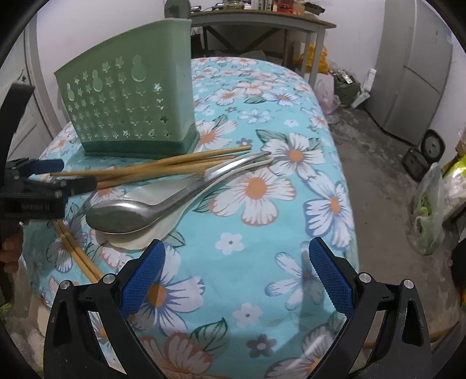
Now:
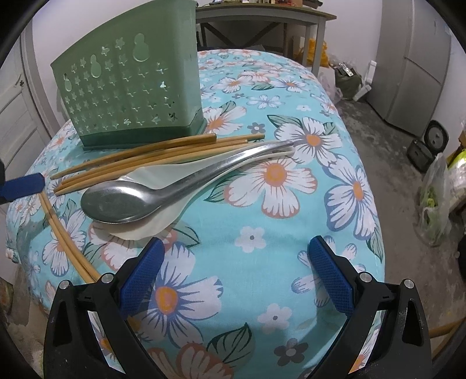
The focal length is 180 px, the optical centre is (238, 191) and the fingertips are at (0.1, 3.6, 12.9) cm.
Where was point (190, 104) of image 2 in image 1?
[183, 120]
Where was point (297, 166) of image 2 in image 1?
[278, 178]
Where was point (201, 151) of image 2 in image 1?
[192, 165]
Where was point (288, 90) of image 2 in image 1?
[279, 104]
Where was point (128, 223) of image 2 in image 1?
[127, 234]
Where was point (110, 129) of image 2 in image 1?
[110, 138]
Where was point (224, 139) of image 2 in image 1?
[214, 153]
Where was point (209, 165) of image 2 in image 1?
[198, 179]
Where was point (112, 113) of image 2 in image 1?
[112, 125]
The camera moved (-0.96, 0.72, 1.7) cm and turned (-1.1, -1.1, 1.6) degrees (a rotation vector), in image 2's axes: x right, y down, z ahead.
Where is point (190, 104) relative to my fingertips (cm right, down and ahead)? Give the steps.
Same point in image 1: (183, 120)
Lens distortion: too large to triangulate
Depth ~ 14.2 cm
Right of the camera ~ -4.2 cm
Down from the camera ~ -7.7 cm
From the fingertips = (right, down, depth) - fingertips = (-4.2, -7.7, 14.2) - (0.1, 3.6, 12.9) = (-4.3, -11.3, 1.3) cm
Between the fingers? no
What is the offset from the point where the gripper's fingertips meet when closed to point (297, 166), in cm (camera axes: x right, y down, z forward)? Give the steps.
Same point in image 1: (278, 178)
Lens distortion: too large to triangulate
Depth ~ 13.5 cm
Right of the camera ~ 4.7 cm
Down from the camera ~ -2.0 cm
From the fingertips = (right, down, depth) - fingertips = (4.7, -2.0, 13.5) - (0.1, 3.6, 12.9) = (4.6, -5.6, 0.6) cm
Between the fingers? no
